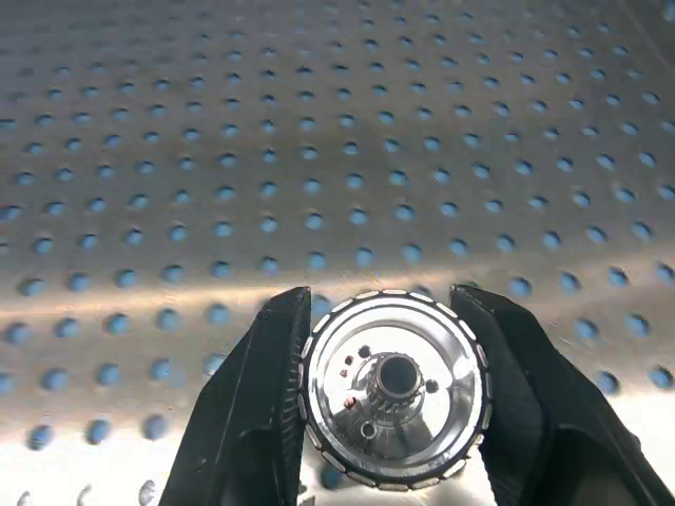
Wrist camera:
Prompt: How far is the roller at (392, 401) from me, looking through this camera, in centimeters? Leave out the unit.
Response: 7.8

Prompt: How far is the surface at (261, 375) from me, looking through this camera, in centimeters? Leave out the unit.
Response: 6.9

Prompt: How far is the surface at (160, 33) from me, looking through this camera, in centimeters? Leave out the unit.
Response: 21.3

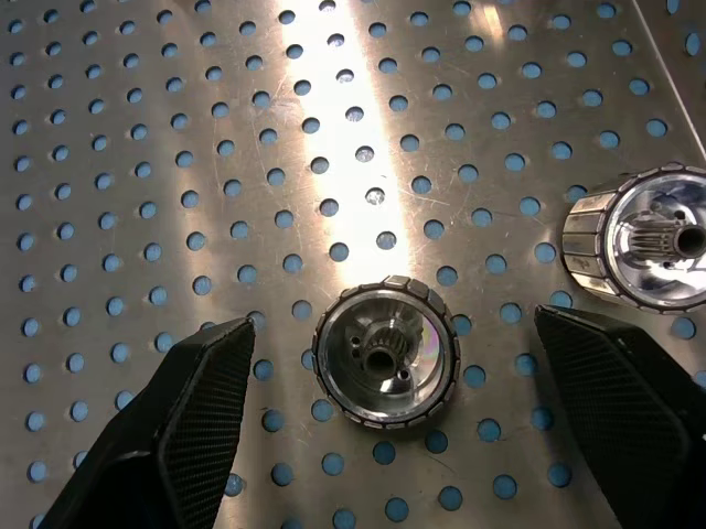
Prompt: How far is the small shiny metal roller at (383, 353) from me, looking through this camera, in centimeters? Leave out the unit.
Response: 11.0

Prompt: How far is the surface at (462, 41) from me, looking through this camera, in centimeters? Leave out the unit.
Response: 14.4

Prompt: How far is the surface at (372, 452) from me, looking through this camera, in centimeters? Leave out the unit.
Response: 12.4

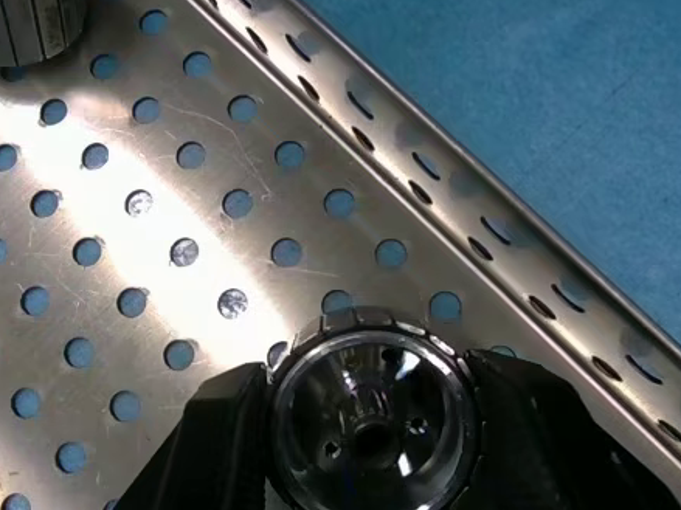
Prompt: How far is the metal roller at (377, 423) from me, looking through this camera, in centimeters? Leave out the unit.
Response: 9.9

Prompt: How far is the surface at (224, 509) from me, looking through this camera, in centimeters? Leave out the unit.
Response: 6.6

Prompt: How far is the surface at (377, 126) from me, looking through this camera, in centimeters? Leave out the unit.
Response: 13.0

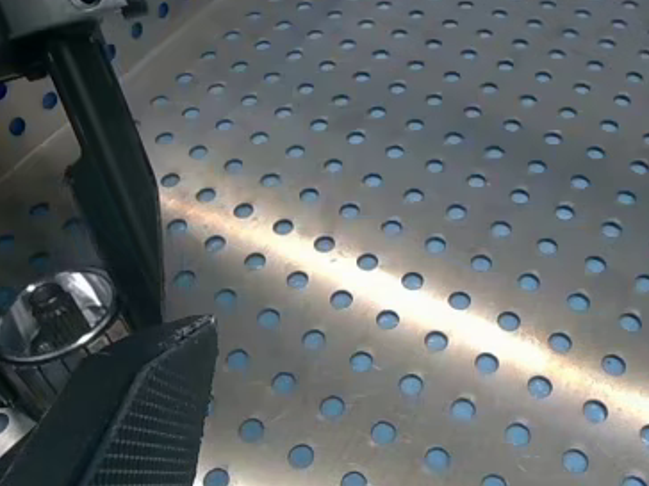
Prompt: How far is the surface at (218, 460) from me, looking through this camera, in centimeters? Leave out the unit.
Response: 19.0

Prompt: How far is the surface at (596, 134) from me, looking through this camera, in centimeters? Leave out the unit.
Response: 25.5

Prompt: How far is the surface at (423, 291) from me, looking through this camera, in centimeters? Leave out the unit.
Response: 21.9

